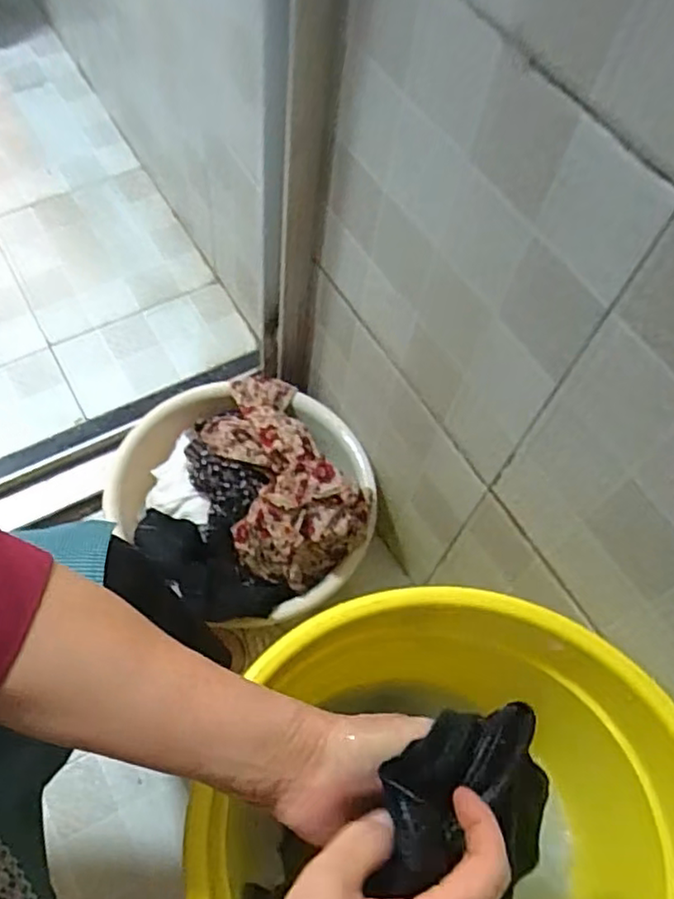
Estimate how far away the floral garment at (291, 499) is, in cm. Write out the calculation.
Edges: (230, 383), (353, 553)
True span ≈ 24.0 cm
Span in pixels = √((353 - 230)² + (553 - 383)²) = 210 px
Focal length ≈ 660 px
Distance from the camera = focal length × true span / span in pixels = 660 × 24.0 / 210 = 75.4 cm
